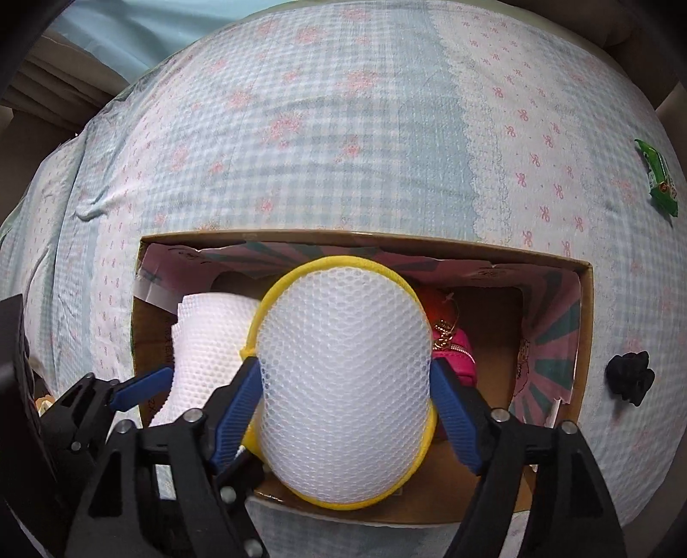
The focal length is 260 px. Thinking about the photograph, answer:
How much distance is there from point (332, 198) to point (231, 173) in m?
0.132

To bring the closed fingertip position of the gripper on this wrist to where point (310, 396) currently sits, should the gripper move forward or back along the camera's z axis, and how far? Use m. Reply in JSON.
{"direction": "back", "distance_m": 0.030}

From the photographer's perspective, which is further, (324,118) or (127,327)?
(127,327)

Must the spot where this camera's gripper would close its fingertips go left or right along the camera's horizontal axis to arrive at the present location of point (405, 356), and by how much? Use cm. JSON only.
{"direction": "right", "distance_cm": 2.4}

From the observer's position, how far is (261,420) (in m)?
0.106

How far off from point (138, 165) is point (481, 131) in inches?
20.38

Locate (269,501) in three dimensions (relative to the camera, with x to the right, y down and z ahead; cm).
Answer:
(-5.1, 14.3, 13.3)

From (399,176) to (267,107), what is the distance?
0.195 metres

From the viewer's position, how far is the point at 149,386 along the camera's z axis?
135 mm

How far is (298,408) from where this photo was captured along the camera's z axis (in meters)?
0.100

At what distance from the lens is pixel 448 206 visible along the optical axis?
0.215m

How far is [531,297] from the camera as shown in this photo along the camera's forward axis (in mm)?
174

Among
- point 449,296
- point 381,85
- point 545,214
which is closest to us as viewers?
point 449,296

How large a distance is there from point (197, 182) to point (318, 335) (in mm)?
290

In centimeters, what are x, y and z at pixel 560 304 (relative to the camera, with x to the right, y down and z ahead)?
(14.4, 0.7, 13.2)

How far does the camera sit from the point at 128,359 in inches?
11.40

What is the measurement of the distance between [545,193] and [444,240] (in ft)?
0.608

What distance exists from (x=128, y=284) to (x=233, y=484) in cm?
36.0

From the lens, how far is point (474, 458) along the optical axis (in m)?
0.059

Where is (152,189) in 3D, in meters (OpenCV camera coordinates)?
(-0.288, -0.157, 0.295)

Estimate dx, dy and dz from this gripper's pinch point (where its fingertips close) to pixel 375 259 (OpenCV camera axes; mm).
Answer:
(17, -56, 22)

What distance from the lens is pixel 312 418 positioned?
97 millimetres

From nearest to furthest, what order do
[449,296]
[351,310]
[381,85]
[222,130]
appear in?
1. [351,310]
2. [449,296]
3. [381,85]
4. [222,130]

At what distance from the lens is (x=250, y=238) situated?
0.476ft

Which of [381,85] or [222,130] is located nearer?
[381,85]

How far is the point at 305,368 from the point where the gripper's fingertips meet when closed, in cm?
3.3

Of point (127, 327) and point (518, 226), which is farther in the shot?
point (127, 327)
